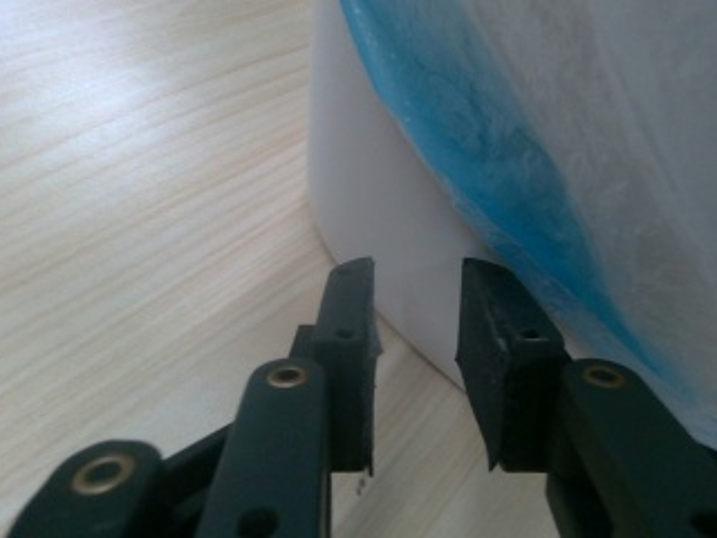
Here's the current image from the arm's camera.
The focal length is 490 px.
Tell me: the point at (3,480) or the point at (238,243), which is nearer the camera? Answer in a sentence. I'd say the point at (3,480).
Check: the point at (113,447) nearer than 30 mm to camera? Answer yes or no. no
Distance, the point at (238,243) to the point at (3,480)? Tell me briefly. Around 90 mm.
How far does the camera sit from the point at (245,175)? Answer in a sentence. The depth is 188 mm.
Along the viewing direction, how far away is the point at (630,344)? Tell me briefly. About 100 mm.
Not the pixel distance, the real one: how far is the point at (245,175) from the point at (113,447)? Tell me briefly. Just about 138 mm.
